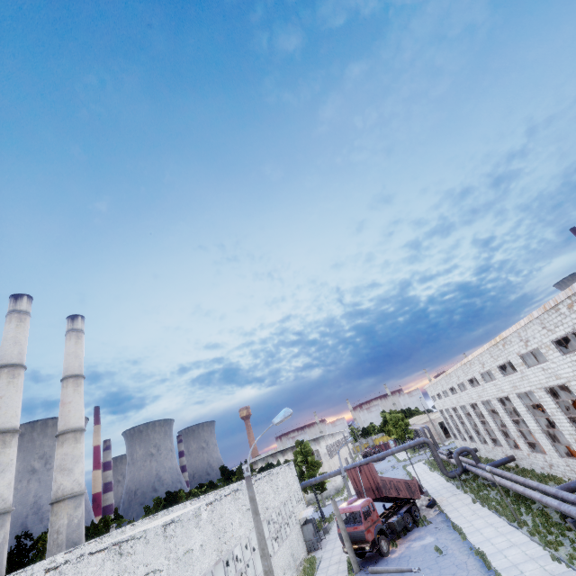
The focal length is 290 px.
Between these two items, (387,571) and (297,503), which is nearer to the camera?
(387,571)

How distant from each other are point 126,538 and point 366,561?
19192mm

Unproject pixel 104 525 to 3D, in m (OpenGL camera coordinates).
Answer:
(-23.49, -30.42, -36.94)

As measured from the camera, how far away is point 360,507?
75.0 feet

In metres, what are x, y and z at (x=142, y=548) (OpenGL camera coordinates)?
(-6.59, -11.82, -13.06)

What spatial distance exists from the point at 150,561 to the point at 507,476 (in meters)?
28.8

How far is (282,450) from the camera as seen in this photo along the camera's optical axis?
189 ft

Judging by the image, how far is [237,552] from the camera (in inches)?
1243

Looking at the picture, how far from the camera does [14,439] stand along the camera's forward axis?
25.8 meters

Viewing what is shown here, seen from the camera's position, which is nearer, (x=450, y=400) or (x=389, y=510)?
(x=389, y=510)

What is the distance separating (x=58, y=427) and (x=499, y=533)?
41088 mm

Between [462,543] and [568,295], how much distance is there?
709 inches

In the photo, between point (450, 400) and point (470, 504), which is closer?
point (470, 504)

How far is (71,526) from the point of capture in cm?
2728

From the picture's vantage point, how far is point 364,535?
21.8m

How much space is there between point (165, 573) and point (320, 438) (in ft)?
161

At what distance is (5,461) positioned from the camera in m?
24.5

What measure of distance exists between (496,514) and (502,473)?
225 inches

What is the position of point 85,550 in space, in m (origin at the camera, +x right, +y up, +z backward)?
(-18.89, -24.42, -26.81)

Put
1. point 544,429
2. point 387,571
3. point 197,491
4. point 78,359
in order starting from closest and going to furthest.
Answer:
point 387,571 → point 544,429 → point 78,359 → point 197,491

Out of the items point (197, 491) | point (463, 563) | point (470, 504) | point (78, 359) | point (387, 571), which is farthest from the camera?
point (197, 491)

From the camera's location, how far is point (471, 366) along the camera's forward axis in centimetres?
3169

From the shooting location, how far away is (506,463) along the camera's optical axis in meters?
30.5
